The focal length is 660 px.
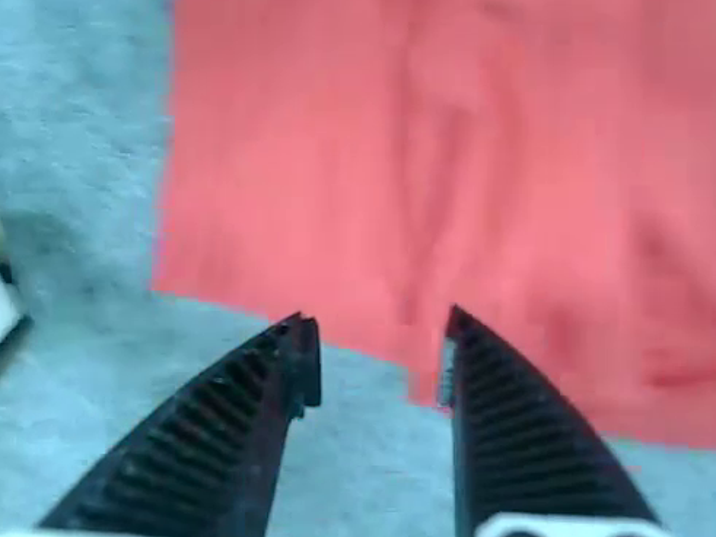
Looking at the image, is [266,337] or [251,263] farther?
[251,263]

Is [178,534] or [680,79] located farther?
[680,79]

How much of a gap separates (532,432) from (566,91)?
0.11 metres

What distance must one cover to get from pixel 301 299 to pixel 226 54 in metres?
0.08

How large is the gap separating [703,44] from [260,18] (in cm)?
11.6

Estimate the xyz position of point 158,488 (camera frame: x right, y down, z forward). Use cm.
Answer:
(-2.6, 2.9, 8.8)

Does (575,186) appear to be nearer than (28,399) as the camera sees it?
Yes

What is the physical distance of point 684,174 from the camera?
0.18m

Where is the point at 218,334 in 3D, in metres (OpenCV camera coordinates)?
(-0.048, 0.023, 0.230)

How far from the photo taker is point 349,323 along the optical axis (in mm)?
217

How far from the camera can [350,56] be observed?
0.587 ft

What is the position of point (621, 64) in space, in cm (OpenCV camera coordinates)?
(6.9, -5.3, 17.3)

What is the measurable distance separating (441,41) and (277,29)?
44 mm

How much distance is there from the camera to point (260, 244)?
209 mm

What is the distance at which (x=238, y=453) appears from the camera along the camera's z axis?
96 millimetres

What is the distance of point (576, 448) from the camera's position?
9.3cm

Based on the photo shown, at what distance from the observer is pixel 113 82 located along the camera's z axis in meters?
0.19

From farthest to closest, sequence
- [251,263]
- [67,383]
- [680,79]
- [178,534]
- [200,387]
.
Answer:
[67,383]
[251,263]
[680,79]
[200,387]
[178,534]

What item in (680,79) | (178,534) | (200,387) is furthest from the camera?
(680,79)

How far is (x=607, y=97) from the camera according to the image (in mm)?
176

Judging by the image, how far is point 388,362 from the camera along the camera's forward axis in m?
0.23

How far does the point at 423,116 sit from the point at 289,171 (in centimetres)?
4.3

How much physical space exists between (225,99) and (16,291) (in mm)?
103
